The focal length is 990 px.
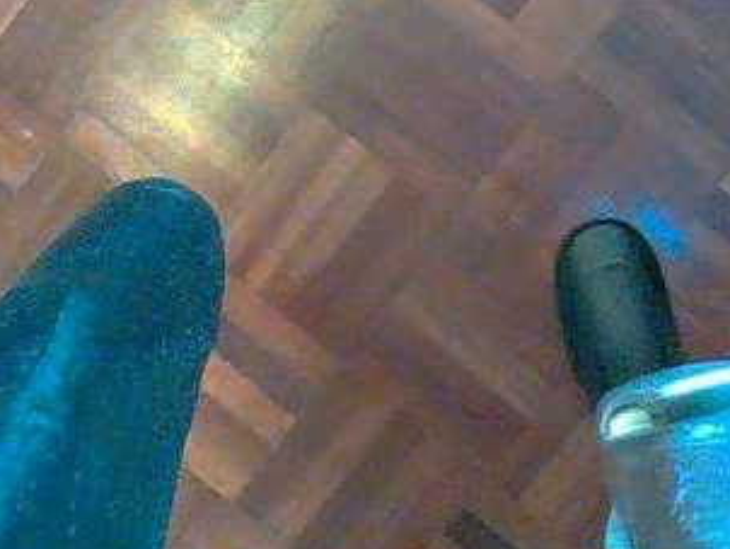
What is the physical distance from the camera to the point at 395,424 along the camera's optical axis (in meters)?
0.675

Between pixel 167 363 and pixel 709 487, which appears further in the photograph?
pixel 709 487

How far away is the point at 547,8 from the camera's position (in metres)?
0.625

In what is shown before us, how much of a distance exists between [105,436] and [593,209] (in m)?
0.593

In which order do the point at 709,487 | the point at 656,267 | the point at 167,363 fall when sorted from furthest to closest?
the point at 656,267 > the point at 709,487 > the point at 167,363

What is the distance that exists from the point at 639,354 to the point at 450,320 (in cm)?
13.3

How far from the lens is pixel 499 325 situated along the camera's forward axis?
656 mm

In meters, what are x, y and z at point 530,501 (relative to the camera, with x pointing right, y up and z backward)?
(0.112, -0.152, -0.667)

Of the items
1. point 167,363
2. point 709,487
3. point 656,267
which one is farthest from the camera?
point 656,267

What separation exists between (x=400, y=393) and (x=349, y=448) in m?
0.052

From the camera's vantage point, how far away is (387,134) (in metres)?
0.652

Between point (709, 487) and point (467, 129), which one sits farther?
point (467, 129)

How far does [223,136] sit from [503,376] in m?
0.247

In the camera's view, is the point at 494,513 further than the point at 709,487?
Yes

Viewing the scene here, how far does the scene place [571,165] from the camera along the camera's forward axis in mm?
636

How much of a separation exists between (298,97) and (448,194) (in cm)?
11.9

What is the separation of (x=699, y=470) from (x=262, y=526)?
20.13 inches

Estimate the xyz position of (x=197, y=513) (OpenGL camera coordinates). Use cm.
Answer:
(-11.2, -16.2, -70.1)

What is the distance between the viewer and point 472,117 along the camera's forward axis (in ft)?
2.106

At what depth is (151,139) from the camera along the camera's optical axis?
26.67 inches

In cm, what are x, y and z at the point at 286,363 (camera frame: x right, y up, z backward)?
(-5.2, -5.9, -68.1)

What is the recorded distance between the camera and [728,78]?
61.2cm

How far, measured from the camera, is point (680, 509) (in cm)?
21.4
